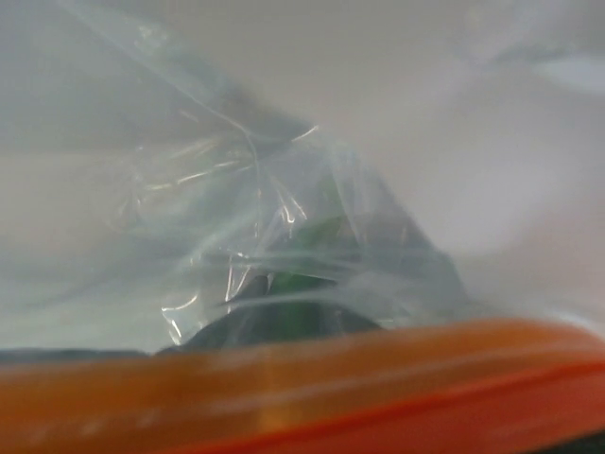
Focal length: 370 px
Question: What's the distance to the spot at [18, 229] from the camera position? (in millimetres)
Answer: The camera is 164 mm from the spot at [18, 229].

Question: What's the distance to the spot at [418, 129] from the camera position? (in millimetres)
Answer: The camera is 136 mm from the spot at [418, 129].

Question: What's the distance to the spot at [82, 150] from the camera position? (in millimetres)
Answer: The camera is 153 mm from the spot at [82, 150].

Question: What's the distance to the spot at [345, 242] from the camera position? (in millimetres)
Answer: The camera is 168 mm from the spot at [345, 242].

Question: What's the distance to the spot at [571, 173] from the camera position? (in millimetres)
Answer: The camera is 132 mm from the spot at [571, 173].

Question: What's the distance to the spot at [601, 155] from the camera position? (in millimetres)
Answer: The camera is 130 mm from the spot at [601, 155].

